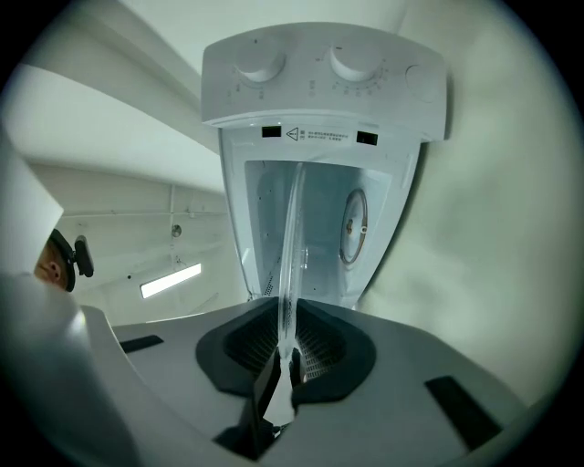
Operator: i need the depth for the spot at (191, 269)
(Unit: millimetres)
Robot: 2043 mm
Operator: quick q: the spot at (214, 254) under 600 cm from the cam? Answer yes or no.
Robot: yes
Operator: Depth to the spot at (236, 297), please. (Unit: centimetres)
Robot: 343.7 cm
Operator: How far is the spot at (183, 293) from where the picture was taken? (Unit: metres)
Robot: 2.408 m
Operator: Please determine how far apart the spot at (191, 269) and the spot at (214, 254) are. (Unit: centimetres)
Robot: 122.9 cm
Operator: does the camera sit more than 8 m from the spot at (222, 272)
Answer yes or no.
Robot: no
